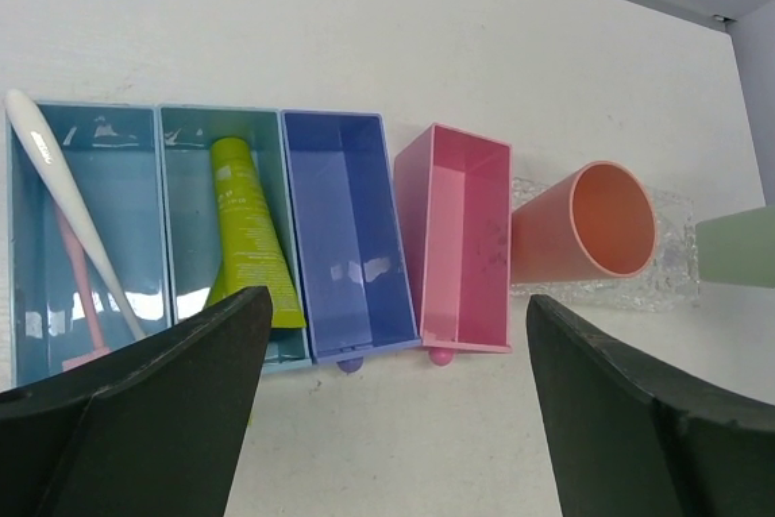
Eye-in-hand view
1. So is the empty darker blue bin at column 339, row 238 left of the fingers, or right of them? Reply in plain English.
Left, I think.
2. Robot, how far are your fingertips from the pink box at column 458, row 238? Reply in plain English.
32.5 cm in a straight line.
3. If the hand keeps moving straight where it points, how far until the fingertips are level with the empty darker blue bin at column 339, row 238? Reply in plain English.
The empty darker blue bin at column 339, row 238: 18.8 cm.
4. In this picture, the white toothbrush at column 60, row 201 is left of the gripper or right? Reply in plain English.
Left, no doubt.
